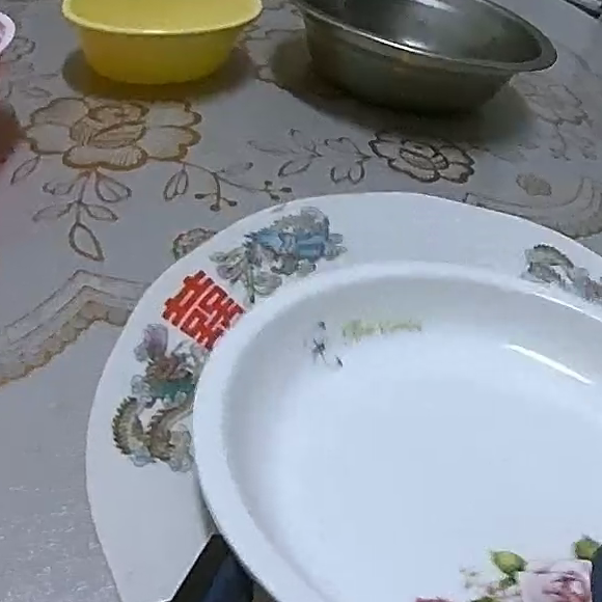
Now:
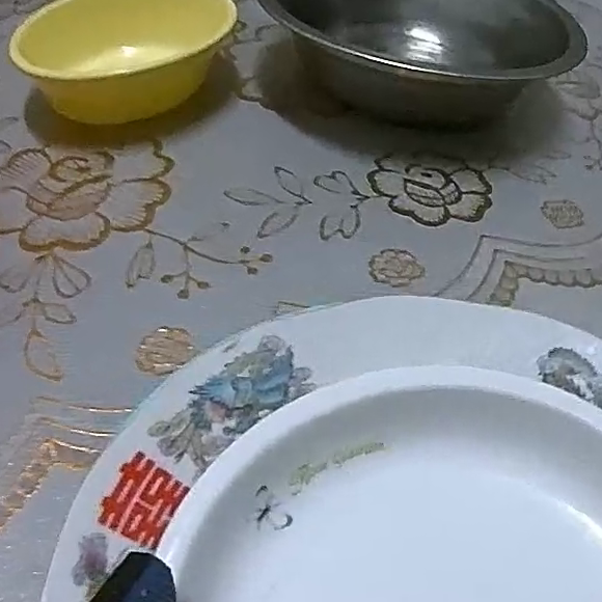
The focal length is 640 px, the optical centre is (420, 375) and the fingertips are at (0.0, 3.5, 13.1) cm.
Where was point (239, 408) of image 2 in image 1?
[284, 255]
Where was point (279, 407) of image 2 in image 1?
[317, 261]
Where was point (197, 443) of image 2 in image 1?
[249, 274]
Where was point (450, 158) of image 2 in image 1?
[438, 138]
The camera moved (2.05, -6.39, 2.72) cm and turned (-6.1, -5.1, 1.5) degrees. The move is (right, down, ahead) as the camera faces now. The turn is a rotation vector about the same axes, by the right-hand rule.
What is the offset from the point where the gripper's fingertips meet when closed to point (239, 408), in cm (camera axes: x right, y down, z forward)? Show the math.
Same point in image 1: (284, 255)
Lens distortion: small
Corrected for the turn = (284, 255) rotated by (6.1, 5.1, -1.5) degrees = (336, 188)
Parallax in y = 188 - 408 = -220 px
Pixels from centre = 188 - 375 = -187 px
Depth = (focal length * move down - pixels from centre * move ahead) / parallax = (640 * (-6.39) - (-187) * 2.72) / (-220) = (-4089.6 - (-508.64)) / (-220) = -3580.96 / (-220) = 16.3 cm
Right of the camera ≈ -4.8 cm
Down from the camera ≈ 0.9 cm
Offset = (right, down, depth) - fingertips = (-4.8, 0.9, 16.3) - (0.0, 3.5, 13.1) = (-4.8, -2.6, 3.2) cm
If I closed now, would that point be between the fingertips? no
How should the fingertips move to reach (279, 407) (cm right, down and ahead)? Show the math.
Same point in image 1: (317, 261)
Lens distortion: small
Corrected for the turn = (317, 261) rotated by (6.1, 5.1, -1.5) degrees = (369, 193)
Parallax in y = 193 - 407 = -214 px
Pixels from centre = 193 - 375 = -182 px
Depth = (focal length * move down - pixels from centre * move ahead) / parallax = (640 * (-6.39) - (-182) * 2.72) / (-214) = (-4089.6 - (-495.04)) / (-214) = -3594.56 / (-214) = 16.8 cm
Right of the camera = (x - centre x) * depth / focal length = (279 - 420) * 16.8 / 640 = -3.7 cm
Down from the camera = (y - centre y) * depth / focal length = (407 - 375) * 16.8 / 640 = 0.8 cm
Offset = (right, down, depth) - fingertips = (-3.7, 0.8, 16.8) - (0.0, 3.5, 13.1) = (-3.7, -2.7, 3.7) cm
If I closed now, would that point be between the fingertips? no
